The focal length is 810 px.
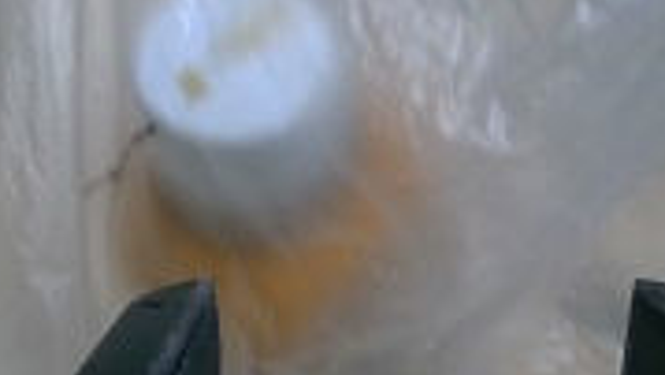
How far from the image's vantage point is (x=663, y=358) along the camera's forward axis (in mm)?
93

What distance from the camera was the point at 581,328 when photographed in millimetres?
254

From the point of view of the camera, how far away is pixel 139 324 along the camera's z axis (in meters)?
0.090

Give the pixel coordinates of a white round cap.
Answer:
(239,57)

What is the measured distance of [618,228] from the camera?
274mm

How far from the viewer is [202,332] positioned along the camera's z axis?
0.093m
